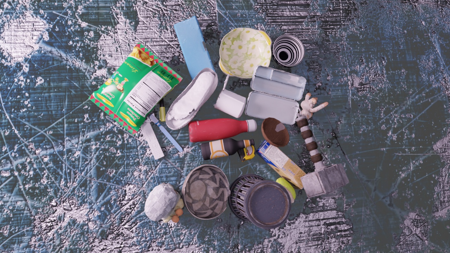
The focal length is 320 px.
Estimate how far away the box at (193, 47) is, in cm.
116.1
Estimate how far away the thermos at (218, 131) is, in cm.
112.2
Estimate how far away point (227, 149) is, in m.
1.079
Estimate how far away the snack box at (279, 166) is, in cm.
114.9
